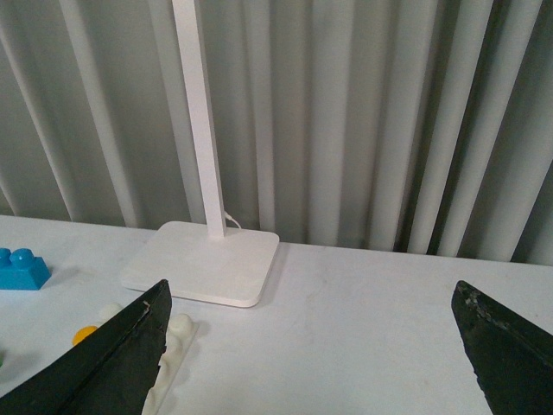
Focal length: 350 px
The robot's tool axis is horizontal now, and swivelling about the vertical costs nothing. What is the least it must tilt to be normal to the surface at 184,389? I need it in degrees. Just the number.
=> 90
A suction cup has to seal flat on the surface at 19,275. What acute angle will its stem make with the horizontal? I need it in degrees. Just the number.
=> 0
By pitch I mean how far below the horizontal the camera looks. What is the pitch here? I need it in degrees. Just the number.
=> 30
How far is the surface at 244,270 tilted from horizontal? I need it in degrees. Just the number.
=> 1
